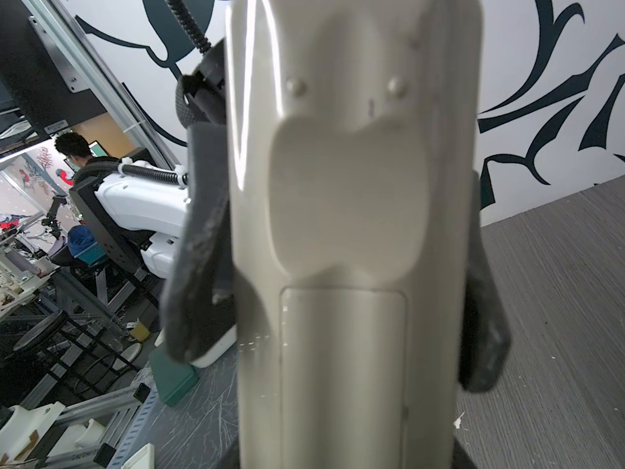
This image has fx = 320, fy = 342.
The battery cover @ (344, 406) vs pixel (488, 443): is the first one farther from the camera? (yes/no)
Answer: No.
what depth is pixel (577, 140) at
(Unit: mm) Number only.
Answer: 530
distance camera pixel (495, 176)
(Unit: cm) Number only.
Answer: 58.4
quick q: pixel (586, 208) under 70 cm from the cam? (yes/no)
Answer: Yes.
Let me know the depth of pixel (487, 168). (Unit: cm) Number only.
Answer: 58.2
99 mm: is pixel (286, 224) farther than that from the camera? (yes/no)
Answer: No.
